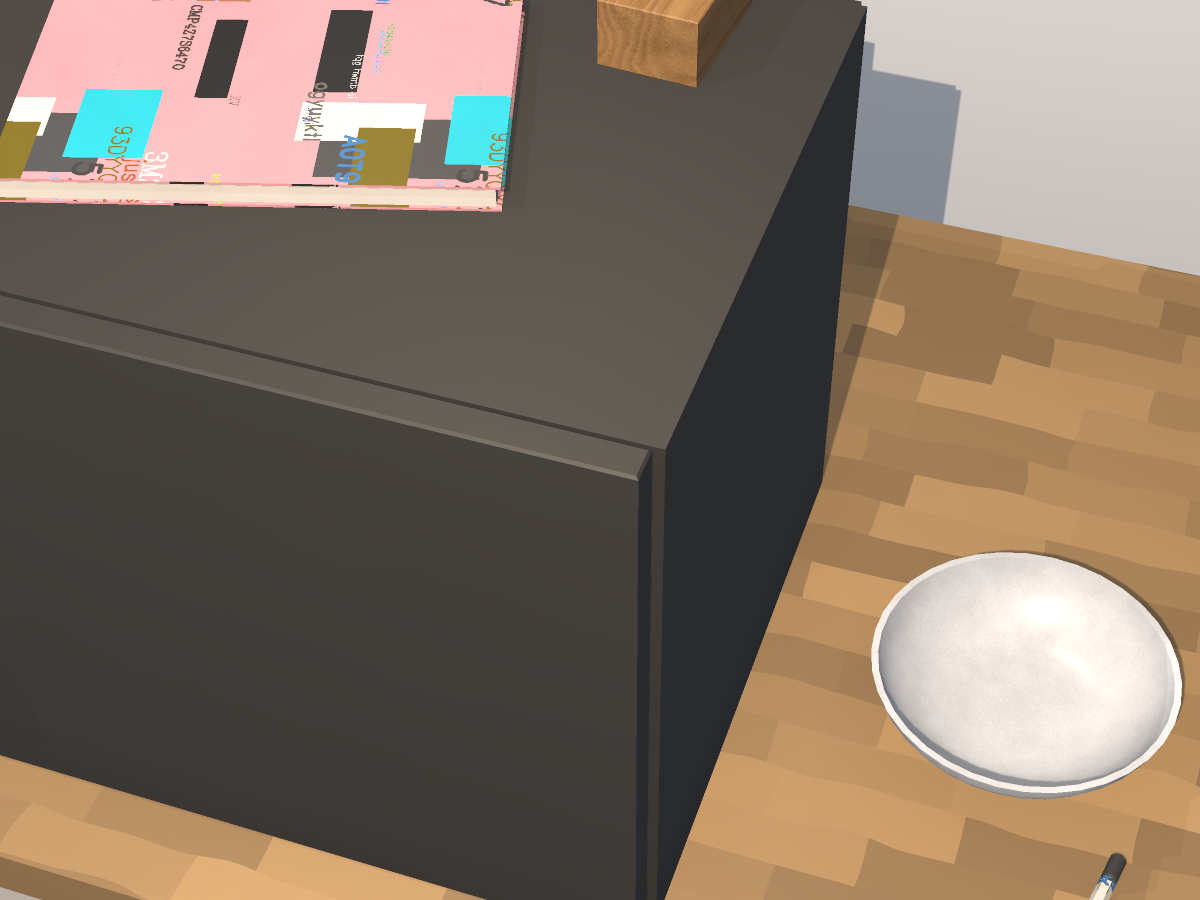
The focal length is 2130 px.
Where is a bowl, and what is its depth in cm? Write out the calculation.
Pixel: (1026, 675)
Opposite edges: (875, 630), (1175, 721)
Apparent size = √((1175 − 875)² + (721 − 630)²) = 313 px
Physical size ≈ 13.2 cm
Distance = focal length × physical size ÷ apparent size = 2130 × 13.2 ÷ 313 = 89.8 cm
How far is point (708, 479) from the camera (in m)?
0.757
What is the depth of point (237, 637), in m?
0.803
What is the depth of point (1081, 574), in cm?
95.8
